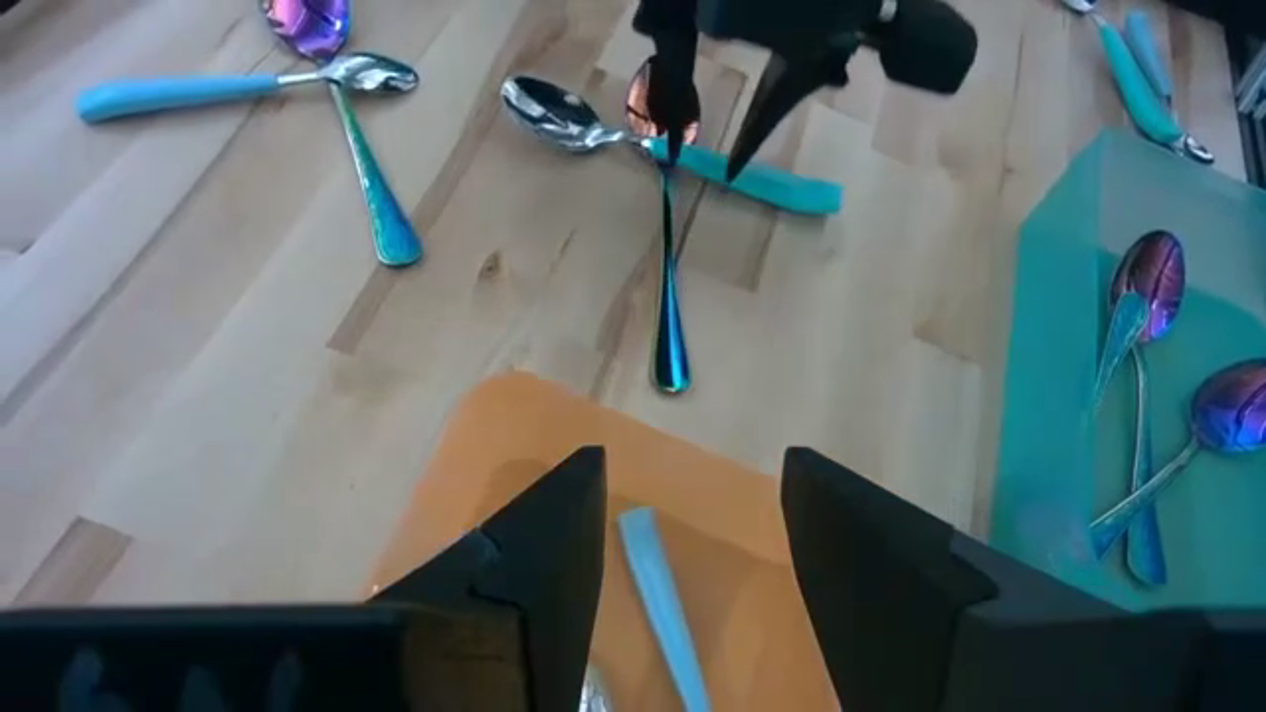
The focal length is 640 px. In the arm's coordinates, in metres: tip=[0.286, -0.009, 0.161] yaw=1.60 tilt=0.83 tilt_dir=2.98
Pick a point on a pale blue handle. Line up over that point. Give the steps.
Pale blue handle: at (115, 99)
Spot straight below the gripper: (580, 595)
Error right in the image ~ -0.233 m
Error up in the image ~ 0.215 m
Image right, in the arm's axes = (cos(yaw), sin(yaw)) = (cos(1.60), sin(1.60)) = (-0.029, 1.000)
Image up, in the arm's axes = (-sin(yaw), cos(yaw)) = (-1.000, -0.029)
Move = error right * image right + error up * image up = -0.233 * (-0.029, 1.000) + 0.215 * (-1.000, -0.029) = (-0.208, -0.239) m
Goal = tip + move = (0.286, -0.009) + (-0.208, -0.239) = (0.078, -0.248) m
Distance to move = sqrt((-0.208)**2 + (-0.239)**2) = 0.317 m
Lined up to begin with (within 0.02 m)? 0.317 >= 0.02, so no
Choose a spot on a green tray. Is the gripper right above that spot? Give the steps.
Green tray: at (1132, 188)
Spot straight below the gripper: (580, 595)
Error right in the image ~ 0.304 m
Error up in the image ~ 0.222 m
Image right, in the arm's axes = (cos(yaw), sin(yaw)) = (cos(1.60), sin(1.60)) = (-0.029, 1.000)
Image up, in the arm's axes = (-sin(yaw), cos(yaw)) = (-1.000, -0.029)
Move = error right * image right + error up * image up = 0.304 * (-0.029, 1.000) + 0.222 * (-1.000, -0.029) = (-0.231, 0.298) m
Goal = tip + move = (0.286, -0.009) + (-0.231, 0.298) = (0.055, 0.289) m
Distance to move = sqrt((-0.231)**2 + 0.298**2) = 0.377 m
Lined up (within 0.02 m)? 0.377 >= 0.02, so no
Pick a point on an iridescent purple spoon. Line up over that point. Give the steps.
Iridescent purple spoon: at (1229, 404)
Spot straight below the gripper: (580, 595)
Error right in the image ~ 0.338 m
Error up in the image ~ 0.100 m
Image right, in the arm's axes = (cos(yaw), sin(yaw)) = (cos(1.60), sin(1.60)) = (-0.029, 1.000)
Image up, in the arm's axes = (-sin(yaw), cos(yaw)) = (-1.000, -0.029)
Move = error right * image right + error up * image up = 0.338 * (-0.029, 1.000) + 0.100 * (-1.000, -0.029) = (-0.110, 0.335) m
Goal = tip + move = (0.286, -0.009) + (-0.110, 0.335) = (0.176, 0.326) m
Distance to move = sqrt((-0.110)**2 + 0.335**2) = 0.353 m
Lined up to begin with (within 0.02 m)? 0.353 >= 0.02, so no
